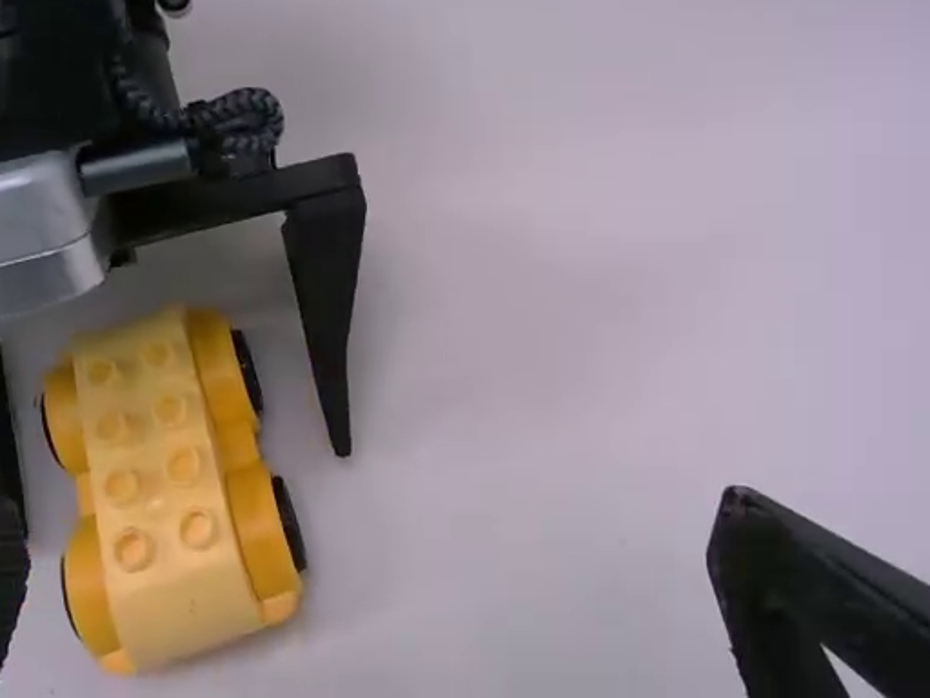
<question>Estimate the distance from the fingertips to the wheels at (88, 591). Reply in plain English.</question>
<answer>The distance from the fingertips to the wheels at (88, 591) is 0.114 m.</answer>
